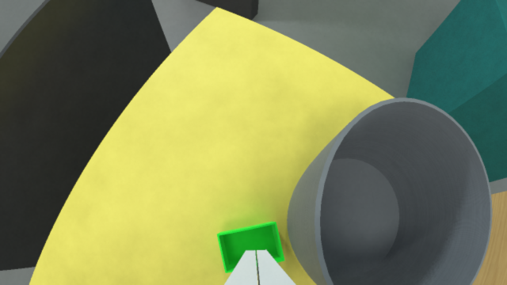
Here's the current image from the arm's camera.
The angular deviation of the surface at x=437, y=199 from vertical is 3 degrees.
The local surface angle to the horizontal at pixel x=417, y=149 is 88 degrees.
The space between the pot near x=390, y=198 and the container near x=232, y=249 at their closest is 11 mm.
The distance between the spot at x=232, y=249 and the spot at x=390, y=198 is 246 mm.
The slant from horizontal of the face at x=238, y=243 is 0 degrees.
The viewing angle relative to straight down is 18 degrees.
